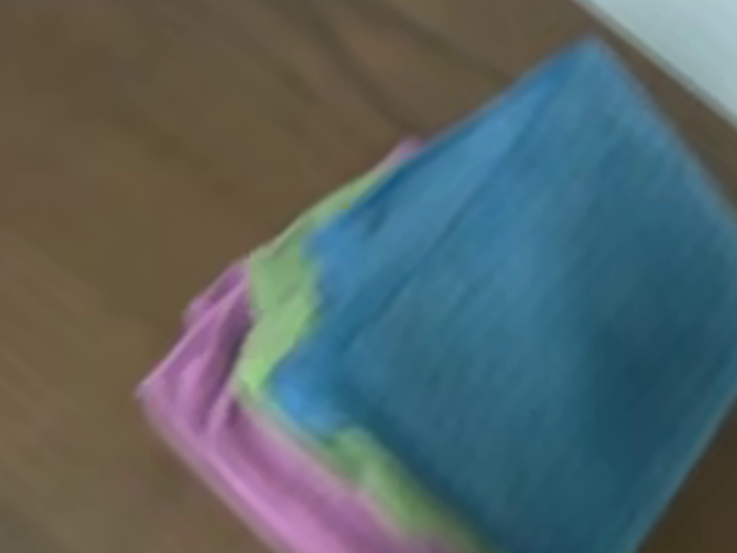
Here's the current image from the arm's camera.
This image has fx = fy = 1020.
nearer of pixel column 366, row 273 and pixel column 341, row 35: Pixel column 366, row 273
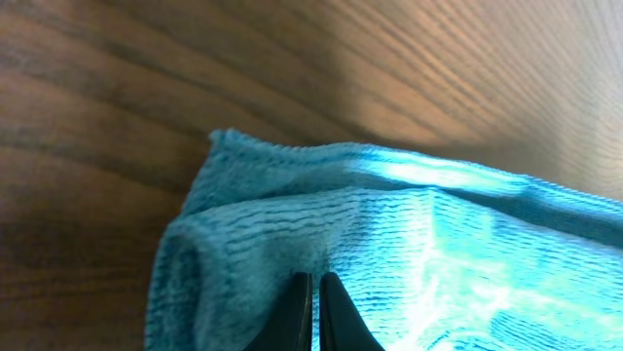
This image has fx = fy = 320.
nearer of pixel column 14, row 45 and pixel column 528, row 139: Pixel column 14, row 45
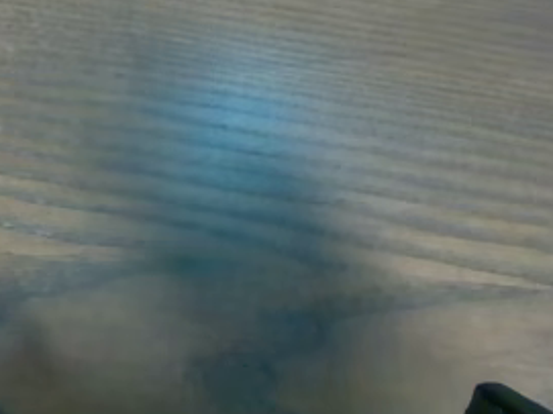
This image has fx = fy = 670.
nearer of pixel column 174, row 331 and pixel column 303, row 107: Pixel column 174, row 331
